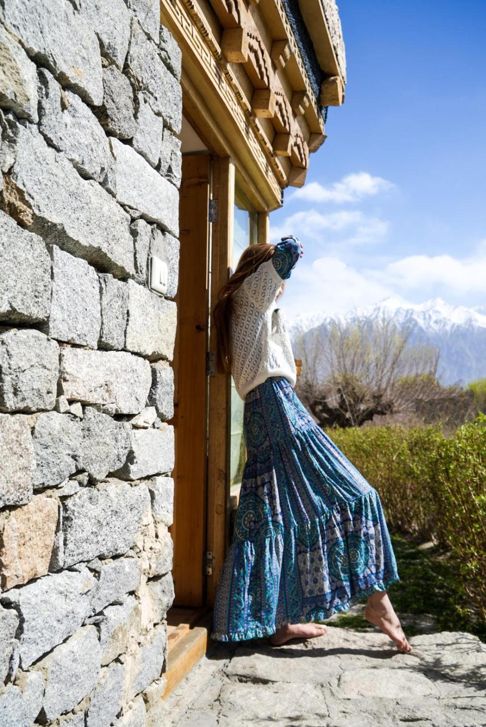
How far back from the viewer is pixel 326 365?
15406 mm

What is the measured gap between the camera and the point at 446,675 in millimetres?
2732

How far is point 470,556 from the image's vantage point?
361 centimetres

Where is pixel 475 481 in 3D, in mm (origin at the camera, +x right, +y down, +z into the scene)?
(1432, 724, 3740)

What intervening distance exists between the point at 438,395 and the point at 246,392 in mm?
14202

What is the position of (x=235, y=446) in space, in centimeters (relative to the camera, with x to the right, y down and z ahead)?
(-5, 51, 376)

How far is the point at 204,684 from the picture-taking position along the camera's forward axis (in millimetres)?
2580

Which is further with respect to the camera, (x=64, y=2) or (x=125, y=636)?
(x=125, y=636)

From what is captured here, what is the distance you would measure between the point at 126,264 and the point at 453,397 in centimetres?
1631

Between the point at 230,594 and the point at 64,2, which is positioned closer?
the point at 64,2

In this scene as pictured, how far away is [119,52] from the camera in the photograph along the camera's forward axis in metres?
1.82

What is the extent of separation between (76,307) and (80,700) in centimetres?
102

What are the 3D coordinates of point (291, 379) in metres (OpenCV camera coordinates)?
(0.25, 0.09, 3.17)

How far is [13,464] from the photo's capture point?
4.35ft

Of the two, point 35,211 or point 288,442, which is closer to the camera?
point 35,211

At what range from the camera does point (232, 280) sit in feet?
10.5

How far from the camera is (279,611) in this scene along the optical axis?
2.93 m

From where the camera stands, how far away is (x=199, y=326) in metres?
3.30

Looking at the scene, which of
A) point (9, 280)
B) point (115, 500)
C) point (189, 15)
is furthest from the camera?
point (189, 15)

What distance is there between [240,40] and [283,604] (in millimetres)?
2703

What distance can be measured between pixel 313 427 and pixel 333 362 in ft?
39.5

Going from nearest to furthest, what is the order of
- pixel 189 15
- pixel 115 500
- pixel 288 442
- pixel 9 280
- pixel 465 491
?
pixel 9 280
pixel 115 500
pixel 189 15
pixel 288 442
pixel 465 491

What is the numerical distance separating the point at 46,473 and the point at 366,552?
194cm
